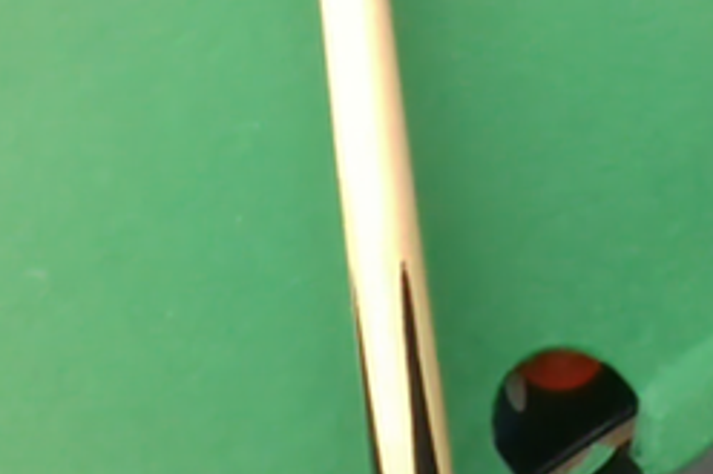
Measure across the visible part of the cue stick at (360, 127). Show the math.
Physical span ≈ 1.5 cm
Opposite edges: (333, 131), (404, 122)
Apparent span = sqrt((404 - 333)^2 + (131 - 122)^2) = 72 px
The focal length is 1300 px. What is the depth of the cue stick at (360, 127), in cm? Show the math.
Distance from the camera = focal length * physical span / apparent span = 1300 * 1.5 / 72 = 27.1 cm
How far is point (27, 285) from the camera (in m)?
0.294
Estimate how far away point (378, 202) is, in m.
0.273
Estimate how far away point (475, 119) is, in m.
0.302
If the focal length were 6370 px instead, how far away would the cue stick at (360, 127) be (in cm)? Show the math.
Distance from the camera = focal length * physical span / apparent span = 6370 * 1.5 / 72 = 132.7 cm
